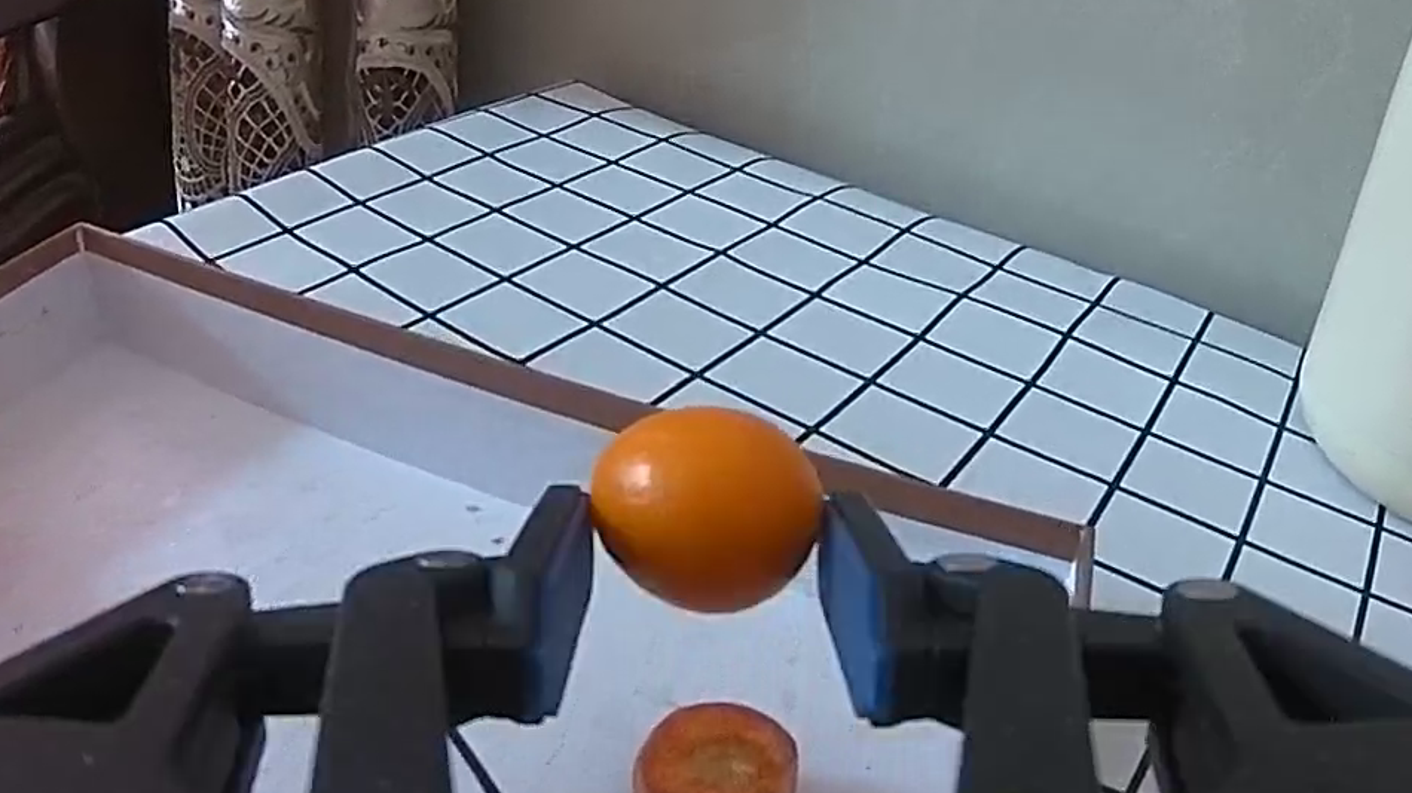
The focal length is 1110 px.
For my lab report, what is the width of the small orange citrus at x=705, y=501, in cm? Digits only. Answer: 2.9
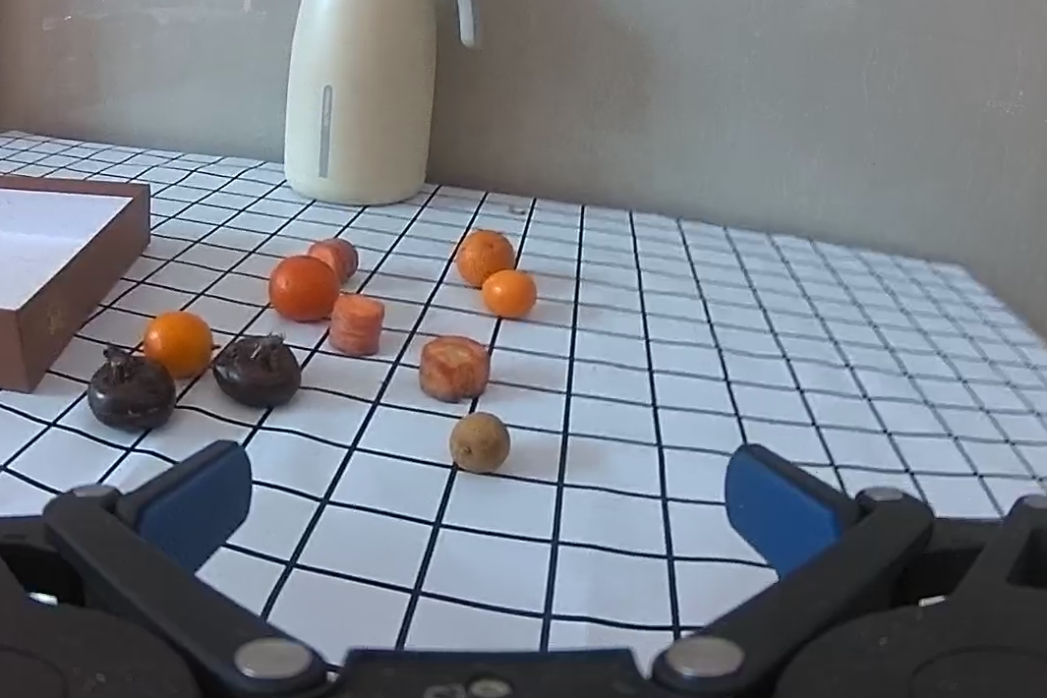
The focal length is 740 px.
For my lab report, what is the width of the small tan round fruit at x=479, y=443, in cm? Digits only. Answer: 2.7
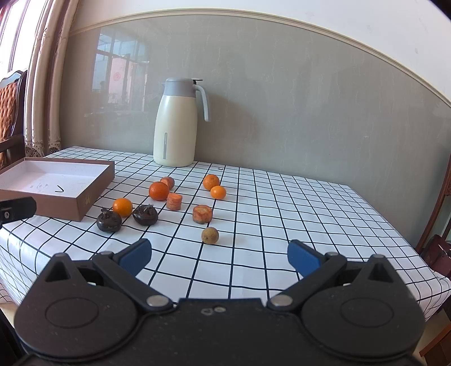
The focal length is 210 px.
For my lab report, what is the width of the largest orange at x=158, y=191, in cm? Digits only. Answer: 4.3
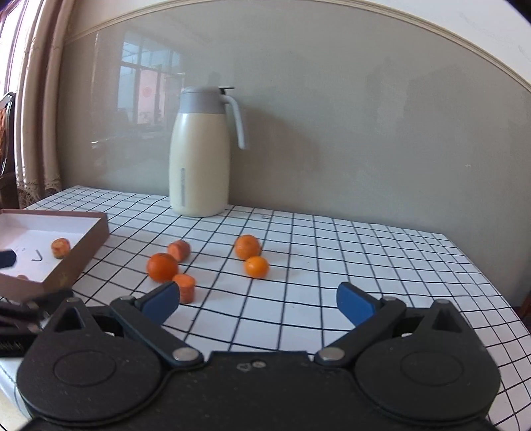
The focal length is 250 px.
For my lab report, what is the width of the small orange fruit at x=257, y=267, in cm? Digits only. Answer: 3.4
